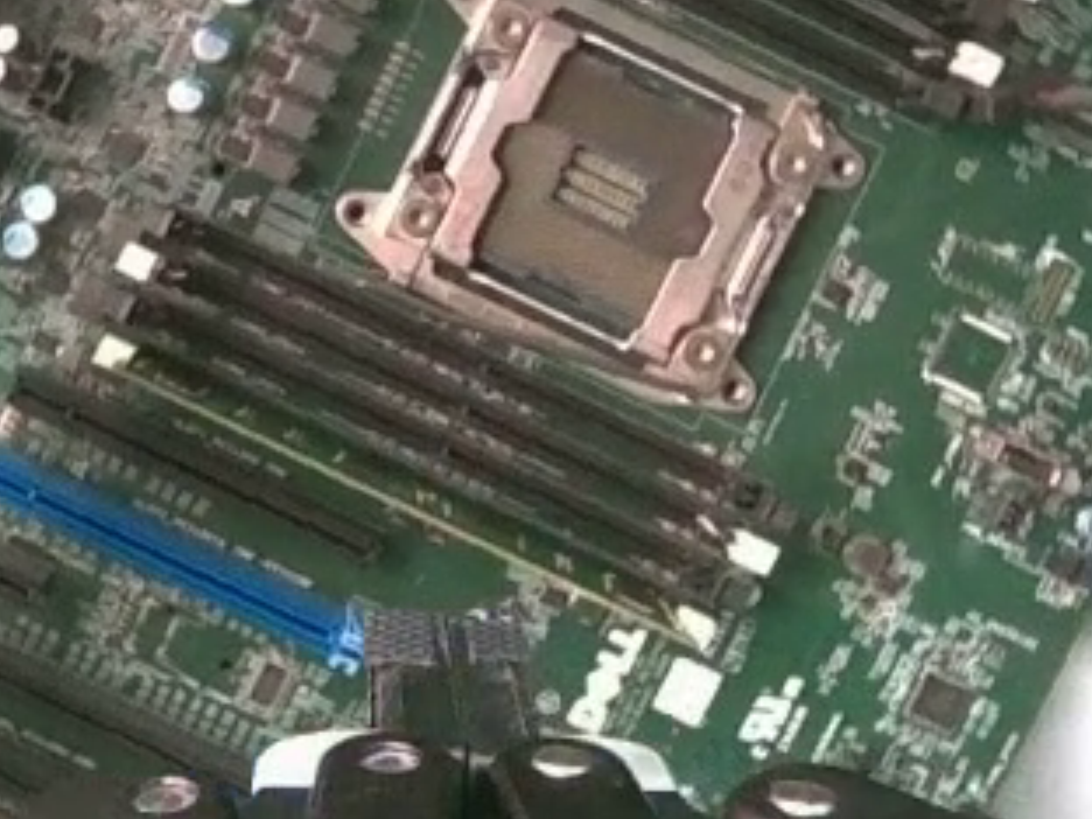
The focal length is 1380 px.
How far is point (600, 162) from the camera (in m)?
0.310
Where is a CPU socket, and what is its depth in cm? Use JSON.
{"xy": [600, 194], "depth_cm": 31.0}
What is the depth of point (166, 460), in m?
0.307
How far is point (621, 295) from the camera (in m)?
0.309
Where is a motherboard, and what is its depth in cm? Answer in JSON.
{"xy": [477, 176], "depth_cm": 30.6}
